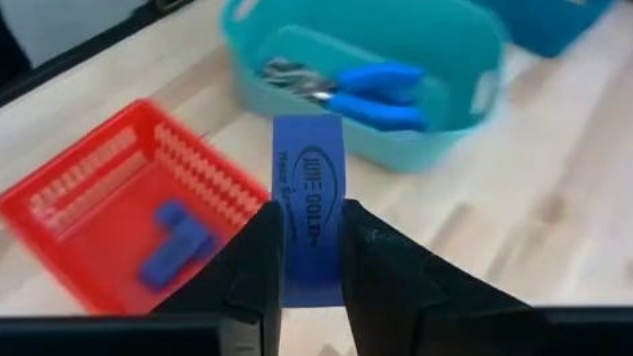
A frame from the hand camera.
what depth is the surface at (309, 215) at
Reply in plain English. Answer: Its depth is about 10.9cm.
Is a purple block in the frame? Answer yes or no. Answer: Yes
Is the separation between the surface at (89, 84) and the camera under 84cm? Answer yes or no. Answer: Yes
